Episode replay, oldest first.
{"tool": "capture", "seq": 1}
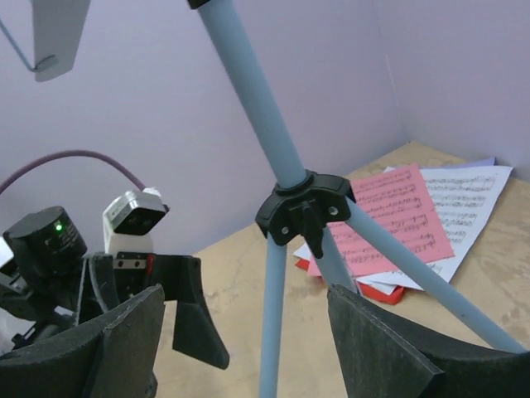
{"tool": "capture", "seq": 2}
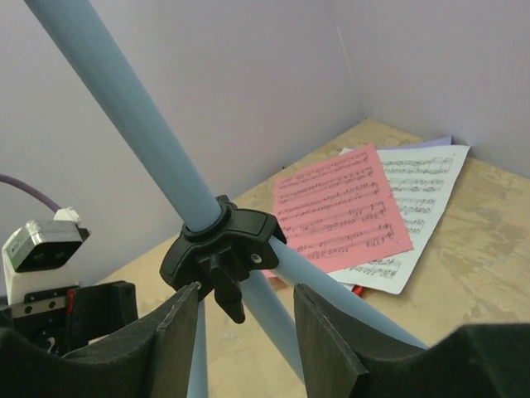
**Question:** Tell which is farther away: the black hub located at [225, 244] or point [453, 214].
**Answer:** point [453, 214]

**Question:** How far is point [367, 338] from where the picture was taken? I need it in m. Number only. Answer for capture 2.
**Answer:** 0.083

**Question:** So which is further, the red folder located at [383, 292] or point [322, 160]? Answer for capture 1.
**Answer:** point [322, 160]

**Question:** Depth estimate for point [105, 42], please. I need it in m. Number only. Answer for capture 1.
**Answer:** 0.652

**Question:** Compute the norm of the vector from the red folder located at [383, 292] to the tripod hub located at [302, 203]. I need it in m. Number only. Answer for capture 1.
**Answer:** 0.339

